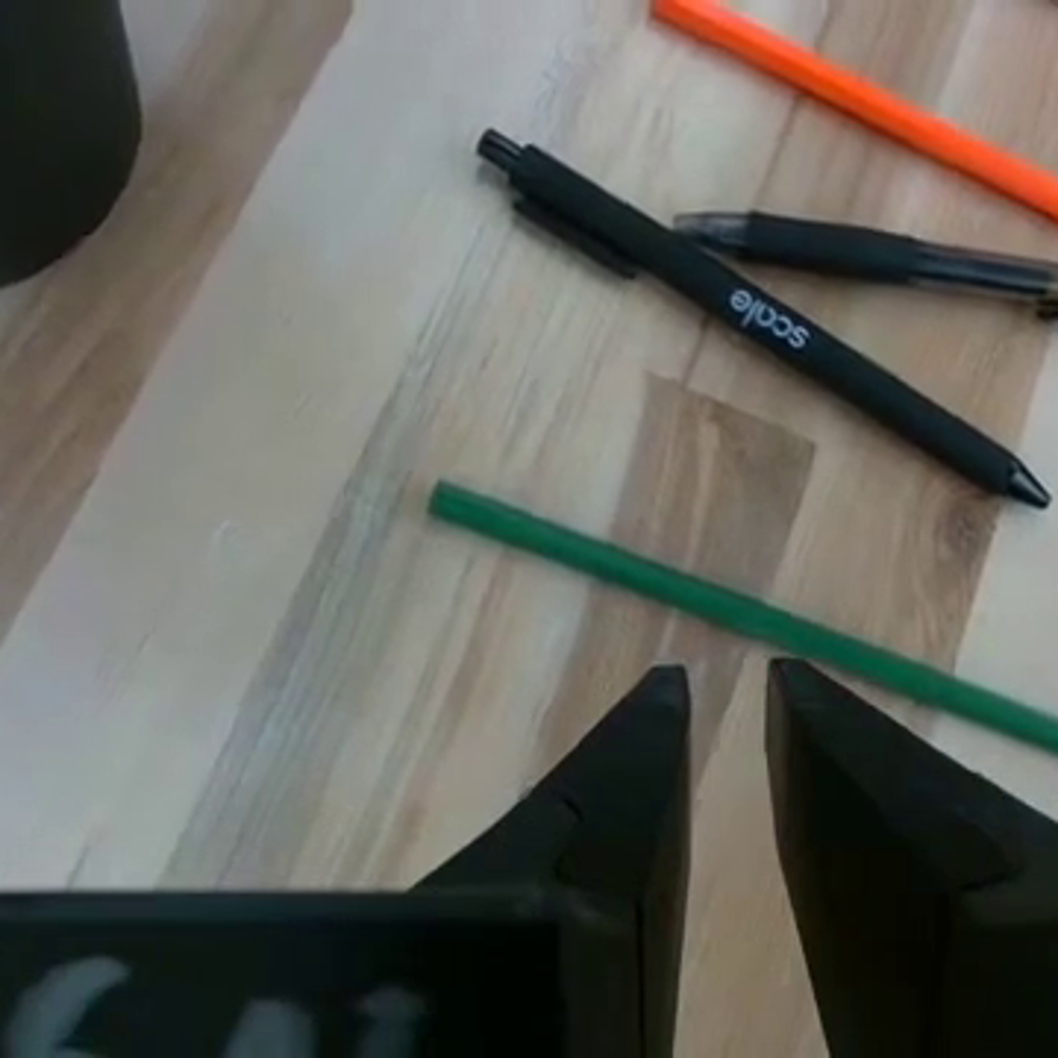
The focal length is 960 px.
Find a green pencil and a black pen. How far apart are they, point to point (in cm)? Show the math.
Green pencil: at (465, 509), depth: about 19.2 cm
Black pen: at (562, 201), depth: about 20.3 cm
Offset across the image: about 6.9 cm
Depth offset = 20.3 - 19.2 = 1.1 cm
Distance = sqrt(offset across the image^2 + depth offset^2) = sqrt(6.9^2 + 1.1^2) = 7.0 cm
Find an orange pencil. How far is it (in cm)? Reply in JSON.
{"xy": [759, 54], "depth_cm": 22.3}
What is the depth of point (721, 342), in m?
0.211
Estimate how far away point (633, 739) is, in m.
0.084
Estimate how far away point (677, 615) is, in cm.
19.7
